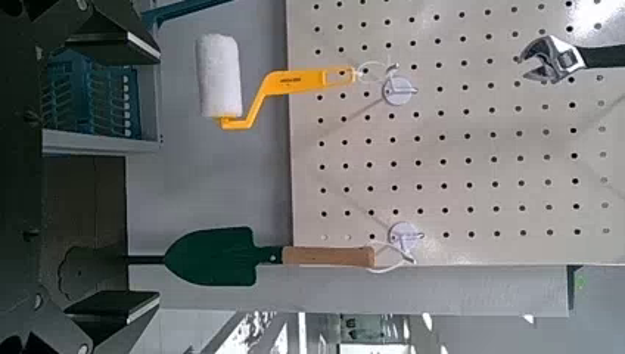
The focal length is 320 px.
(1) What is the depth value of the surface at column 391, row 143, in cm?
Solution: 38.7
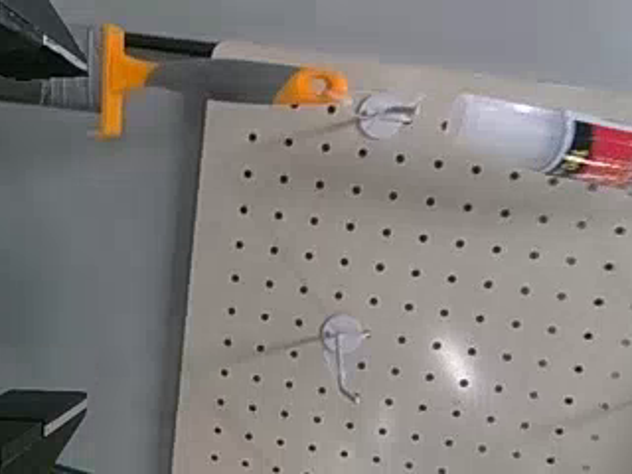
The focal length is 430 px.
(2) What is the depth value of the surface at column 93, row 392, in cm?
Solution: 41.1
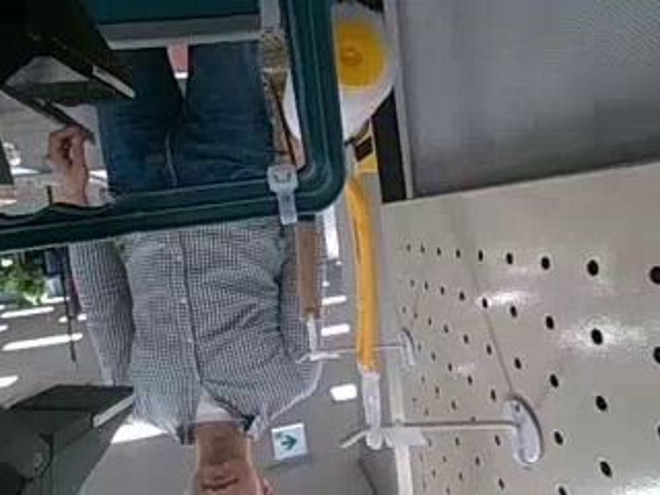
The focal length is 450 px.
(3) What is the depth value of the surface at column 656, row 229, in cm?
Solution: 15.0
